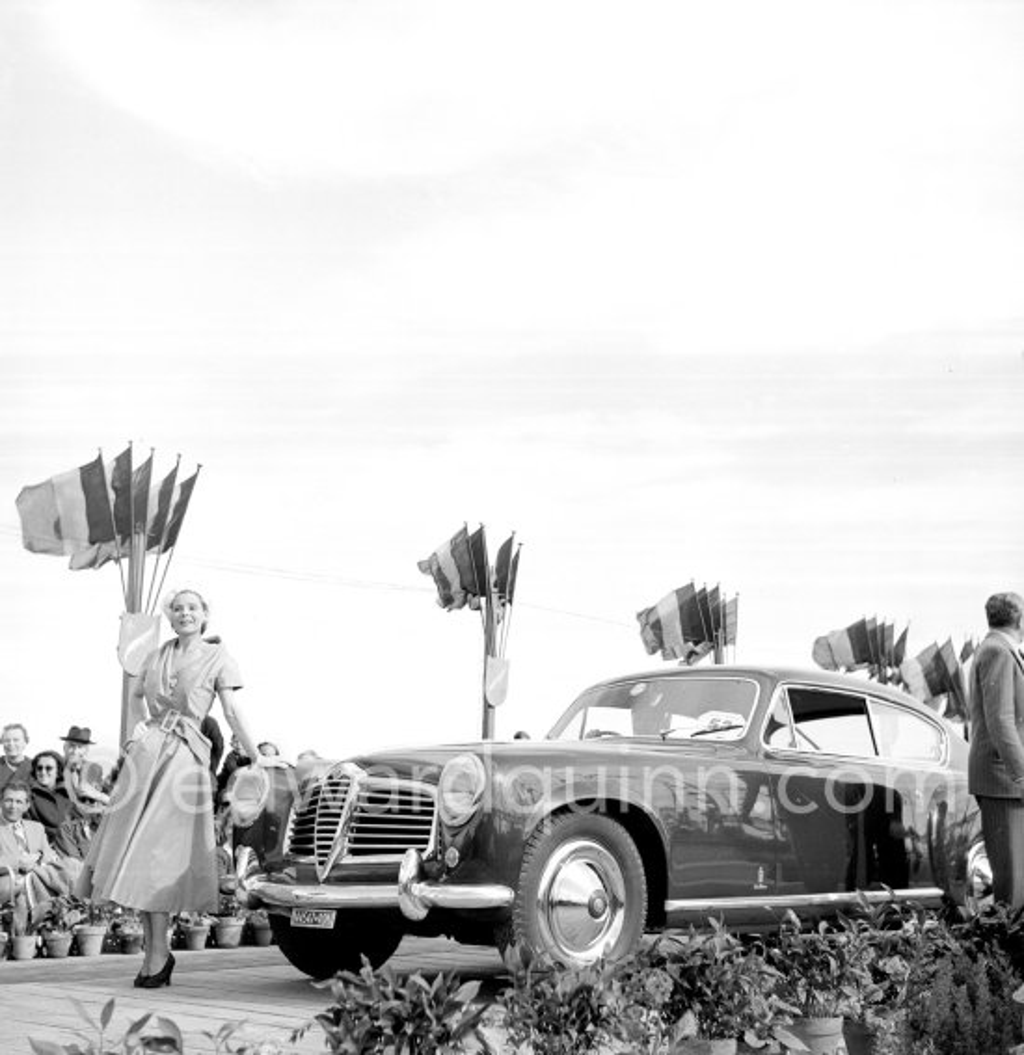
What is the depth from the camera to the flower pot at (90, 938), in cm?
1014.1
